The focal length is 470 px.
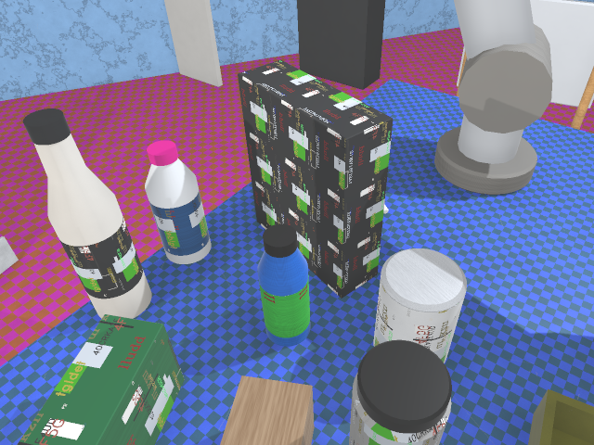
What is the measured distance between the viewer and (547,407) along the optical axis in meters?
0.379

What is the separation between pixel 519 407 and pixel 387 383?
0.207 m

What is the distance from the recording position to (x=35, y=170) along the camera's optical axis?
230.0cm

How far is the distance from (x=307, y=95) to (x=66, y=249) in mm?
272

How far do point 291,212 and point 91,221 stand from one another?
0.207 meters

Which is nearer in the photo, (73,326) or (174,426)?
(174,426)

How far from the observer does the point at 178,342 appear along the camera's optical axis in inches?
19.62

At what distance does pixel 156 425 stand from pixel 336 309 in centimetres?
21.1

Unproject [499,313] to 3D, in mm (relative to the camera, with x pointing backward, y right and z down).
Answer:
(-505, 220, 99)

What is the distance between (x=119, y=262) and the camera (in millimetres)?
476

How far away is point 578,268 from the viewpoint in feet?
1.799

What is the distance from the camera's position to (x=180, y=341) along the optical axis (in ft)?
1.638

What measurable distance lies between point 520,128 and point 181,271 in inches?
18.08

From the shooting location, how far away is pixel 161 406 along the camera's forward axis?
423 millimetres

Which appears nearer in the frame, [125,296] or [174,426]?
[174,426]

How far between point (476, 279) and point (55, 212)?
0.444 metres

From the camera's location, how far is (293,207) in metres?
0.529

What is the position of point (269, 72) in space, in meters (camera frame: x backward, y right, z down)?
(-0.499, -0.028, -0.157)

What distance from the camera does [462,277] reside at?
1.319 feet

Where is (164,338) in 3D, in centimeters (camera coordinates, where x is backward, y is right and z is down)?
(-41.2, -11.3, 10.0)
